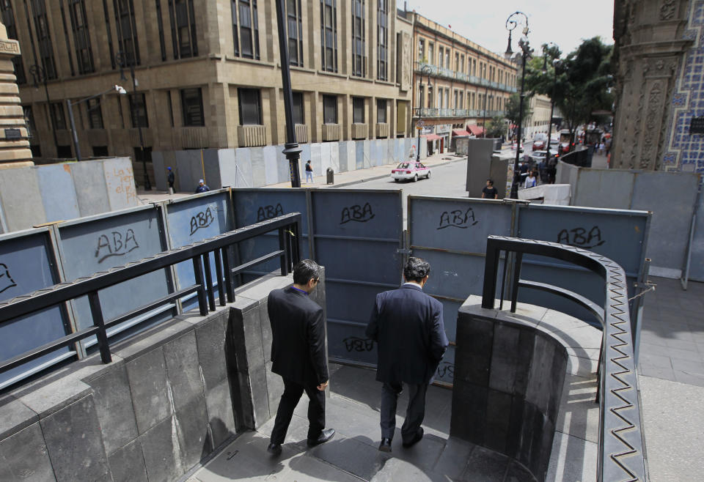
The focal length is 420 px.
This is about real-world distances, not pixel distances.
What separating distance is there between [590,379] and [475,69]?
7182 cm

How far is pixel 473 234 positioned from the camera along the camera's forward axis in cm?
619

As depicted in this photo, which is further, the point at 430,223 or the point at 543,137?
the point at 543,137

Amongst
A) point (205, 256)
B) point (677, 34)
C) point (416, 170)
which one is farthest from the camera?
point (416, 170)

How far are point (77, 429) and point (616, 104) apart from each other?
2241 cm

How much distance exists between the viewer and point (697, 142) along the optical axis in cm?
1102

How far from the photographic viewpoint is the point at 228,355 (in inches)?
153

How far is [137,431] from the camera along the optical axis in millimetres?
3066

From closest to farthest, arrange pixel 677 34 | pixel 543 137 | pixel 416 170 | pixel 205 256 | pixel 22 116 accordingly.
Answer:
pixel 205 256
pixel 677 34
pixel 22 116
pixel 416 170
pixel 543 137

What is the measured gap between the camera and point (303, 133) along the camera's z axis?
1218 inches

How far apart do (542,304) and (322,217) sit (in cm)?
366

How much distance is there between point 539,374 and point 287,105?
6849 millimetres

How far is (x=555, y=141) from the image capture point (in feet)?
232

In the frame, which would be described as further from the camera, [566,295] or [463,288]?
[463,288]

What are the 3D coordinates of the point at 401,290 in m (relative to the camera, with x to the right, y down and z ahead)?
(0.43, 0.43, 3.61)

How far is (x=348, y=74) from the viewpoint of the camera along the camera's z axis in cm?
3484

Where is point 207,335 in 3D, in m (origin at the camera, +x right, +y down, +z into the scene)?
(-1.26, 0.82, 3.62)

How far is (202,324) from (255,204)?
4360mm

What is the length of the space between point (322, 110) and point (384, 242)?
28150 millimetres

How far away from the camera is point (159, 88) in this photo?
26.2 meters

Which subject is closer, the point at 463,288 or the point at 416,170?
the point at 463,288

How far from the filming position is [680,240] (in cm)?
939

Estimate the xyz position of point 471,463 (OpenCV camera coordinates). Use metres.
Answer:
(1.13, 2.09, 3.92)
